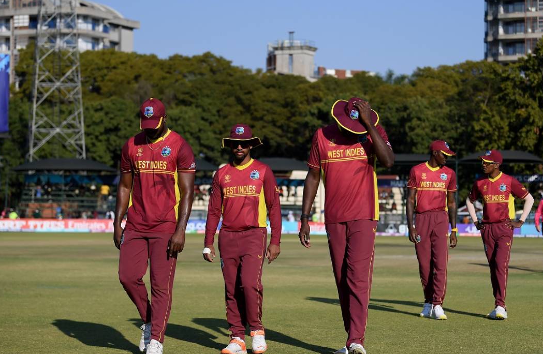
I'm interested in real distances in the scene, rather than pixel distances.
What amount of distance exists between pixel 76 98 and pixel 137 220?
72.2m

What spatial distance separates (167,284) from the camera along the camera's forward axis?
8.74 meters

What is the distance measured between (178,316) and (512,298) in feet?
18.8

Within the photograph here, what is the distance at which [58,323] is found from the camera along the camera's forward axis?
11467mm

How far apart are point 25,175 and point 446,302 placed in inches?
2099

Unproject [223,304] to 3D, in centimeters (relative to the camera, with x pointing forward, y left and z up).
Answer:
(1417, 75, -199)

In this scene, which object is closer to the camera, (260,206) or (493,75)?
(260,206)

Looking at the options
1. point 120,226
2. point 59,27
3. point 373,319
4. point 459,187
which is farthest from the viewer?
point 59,27

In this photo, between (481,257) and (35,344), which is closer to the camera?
(35,344)

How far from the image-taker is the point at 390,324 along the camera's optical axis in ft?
37.5

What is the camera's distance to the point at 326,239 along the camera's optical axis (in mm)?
42167

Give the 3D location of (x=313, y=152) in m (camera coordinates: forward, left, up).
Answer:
(9.02, -0.42, 0.25)

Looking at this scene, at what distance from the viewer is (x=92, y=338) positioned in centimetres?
1012

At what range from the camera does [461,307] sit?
44.4 ft

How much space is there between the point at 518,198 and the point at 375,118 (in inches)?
226

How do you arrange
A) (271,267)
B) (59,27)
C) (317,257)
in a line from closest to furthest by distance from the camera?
1. (271,267)
2. (317,257)
3. (59,27)

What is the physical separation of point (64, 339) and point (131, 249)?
6.06 feet

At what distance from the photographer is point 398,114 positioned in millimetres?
77276

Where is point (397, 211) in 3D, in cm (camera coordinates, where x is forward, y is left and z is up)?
(5371, -752, -208)

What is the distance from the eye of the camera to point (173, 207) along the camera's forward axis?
28.9ft

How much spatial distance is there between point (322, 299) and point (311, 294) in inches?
40.5

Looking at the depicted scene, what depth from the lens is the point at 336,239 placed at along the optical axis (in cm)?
879

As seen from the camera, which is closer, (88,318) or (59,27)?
(88,318)
